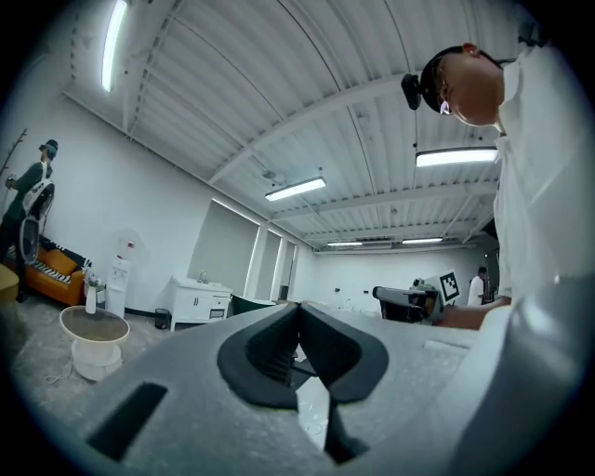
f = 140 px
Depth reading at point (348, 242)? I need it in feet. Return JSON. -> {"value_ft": 15.8}
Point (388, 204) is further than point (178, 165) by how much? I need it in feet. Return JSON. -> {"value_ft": 2.5}
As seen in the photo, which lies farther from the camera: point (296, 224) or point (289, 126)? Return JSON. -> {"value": "point (296, 224)"}
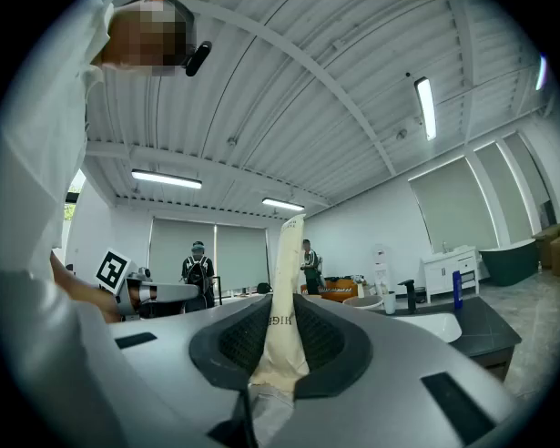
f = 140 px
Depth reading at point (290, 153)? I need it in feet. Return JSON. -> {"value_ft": 7.3}
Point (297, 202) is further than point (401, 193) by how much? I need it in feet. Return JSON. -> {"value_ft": 4.9}
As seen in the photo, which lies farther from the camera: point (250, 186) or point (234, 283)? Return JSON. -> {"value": "point (234, 283)"}
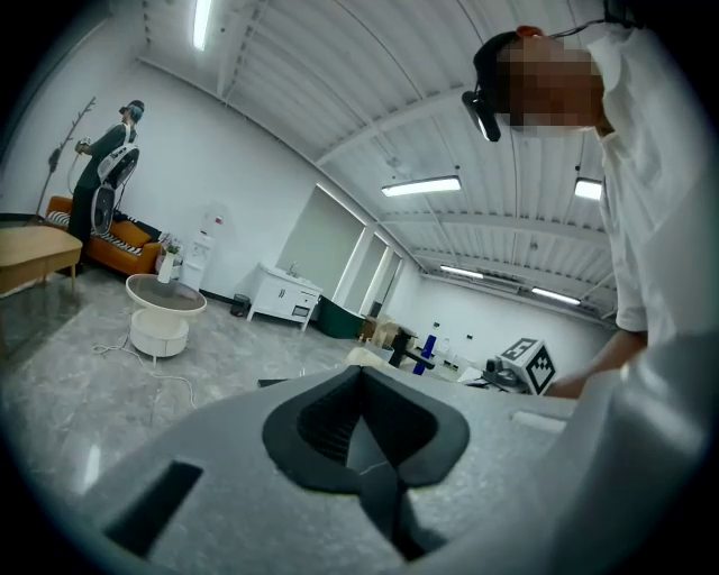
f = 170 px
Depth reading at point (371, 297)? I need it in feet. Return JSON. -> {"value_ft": 15.9}
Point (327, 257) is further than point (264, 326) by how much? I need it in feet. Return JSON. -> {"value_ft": 4.2}
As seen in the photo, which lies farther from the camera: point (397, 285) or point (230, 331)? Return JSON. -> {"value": "point (397, 285)"}
